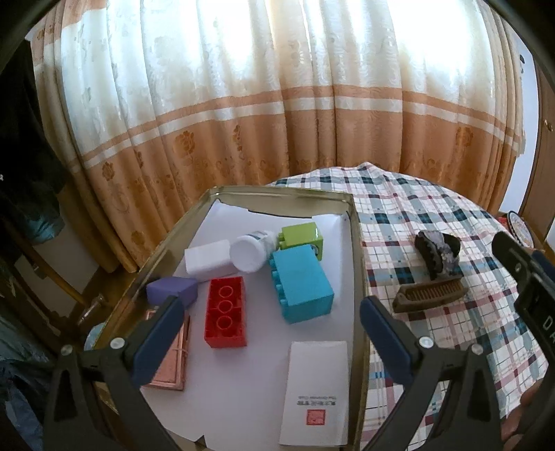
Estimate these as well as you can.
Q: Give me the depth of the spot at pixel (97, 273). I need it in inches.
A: 40.3
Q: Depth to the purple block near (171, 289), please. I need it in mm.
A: 168
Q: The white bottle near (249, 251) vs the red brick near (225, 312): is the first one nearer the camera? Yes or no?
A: No.
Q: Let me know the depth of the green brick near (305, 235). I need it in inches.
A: 8.5
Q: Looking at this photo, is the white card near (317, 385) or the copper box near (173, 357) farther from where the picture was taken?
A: copper box
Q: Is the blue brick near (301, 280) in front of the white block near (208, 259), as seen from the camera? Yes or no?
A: Yes.
